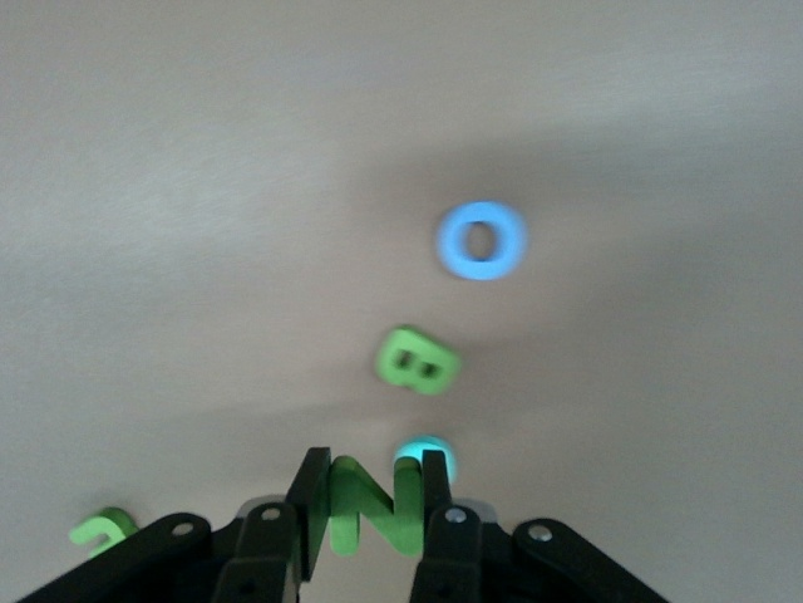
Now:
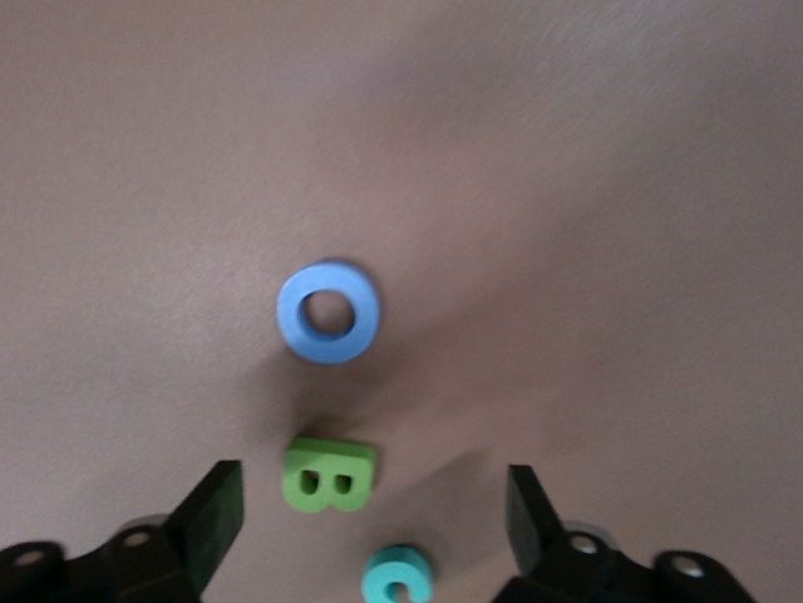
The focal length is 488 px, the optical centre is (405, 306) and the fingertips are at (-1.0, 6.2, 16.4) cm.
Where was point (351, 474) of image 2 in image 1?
[441, 365]
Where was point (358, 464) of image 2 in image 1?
[450, 359]
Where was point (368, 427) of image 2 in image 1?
[467, 337]
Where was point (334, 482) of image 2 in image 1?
[422, 367]
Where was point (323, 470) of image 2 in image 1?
[418, 354]
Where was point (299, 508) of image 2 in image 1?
[384, 377]
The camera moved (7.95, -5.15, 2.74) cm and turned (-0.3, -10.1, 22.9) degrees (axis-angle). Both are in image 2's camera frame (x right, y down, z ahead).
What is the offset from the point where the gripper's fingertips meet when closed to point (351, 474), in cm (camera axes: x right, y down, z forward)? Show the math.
Match in image 1: (441, 365)
Lens distortion: small
Without the rotation = (441, 365) rotated by (0.3, 10.1, -22.9) degrees = (548, 328)
Disparity in x = 548 - 351 = 197 px
Pixels from centre = 548 - 405 = 143 px
Depth = (focal length × move right - pixels from centre × move ahead) / disparity = (488 × 7.95 - 143 × 2.74) / 197 = (3879.6 - 391.82) / 197 = 3487.78 / 197 = 17.7 cm
Right of the camera = (x - centre x) × depth / focal length = (351 - 405) × 17.7 / 488 = -2.0 cm
Down from the camera = (y - centre y) × depth / focal length = (474 - 306) × 17.7 / 488 = 6.1 cm
From the fingertips = (right, down, depth) - fingertips = (-2.0, 6.1, 17.7) - (-1.0, 6.2, 16.4) = (-1.0, -0.1, 1.3) cm
Would closing now pinch that exact spot? maybe
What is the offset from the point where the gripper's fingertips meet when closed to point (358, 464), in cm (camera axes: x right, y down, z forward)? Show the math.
Match in image 1: (450, 359)
Lens distortion: small
Without the rotation = (450, 359) rotated by (0.3, 10.1, -22.9) degrees = (554, 318)
Disparity in x = 554 - 358 = 196 px
Pixels from centre = 554 - 405 = 149 px
Depth = (focal length × move right - pixels from centre × move ahead) / disparity = (488 × 7.95 - 149 × 2.74) / 196 = (3879.6 - 408.26) / 196 = 3471.34 / 196 = 17.7 cm
Right of the camera = (x - centre x) × depth / focal length = (358 - 405) × 17.7 / 488 = -1.7 cm
Down from the camera = (y - centre y) × depth / focal length = (464 - 306) × 17.7 / 488 = 5.7 cm
From the fingertips = (right, down, depth) - fingertips = (-1.7, 5.7, 17.7) - (-1.0, 6.2, 16.4) = (-0.7, -0.5, 1.3) cm
Would closing now pinch that exact spot? maybe
